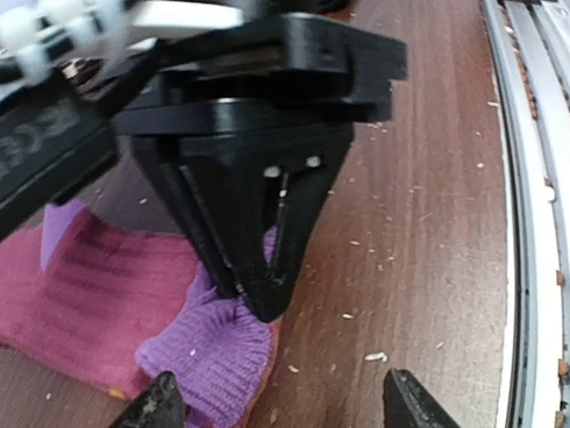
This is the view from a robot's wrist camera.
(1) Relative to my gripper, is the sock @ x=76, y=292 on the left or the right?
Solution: left
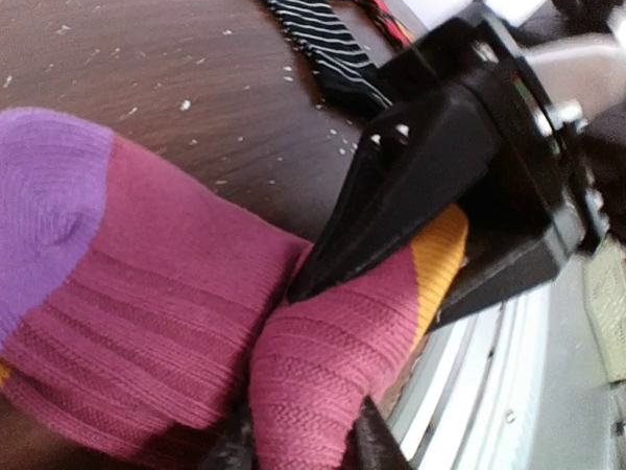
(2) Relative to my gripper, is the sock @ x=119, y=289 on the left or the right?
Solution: left
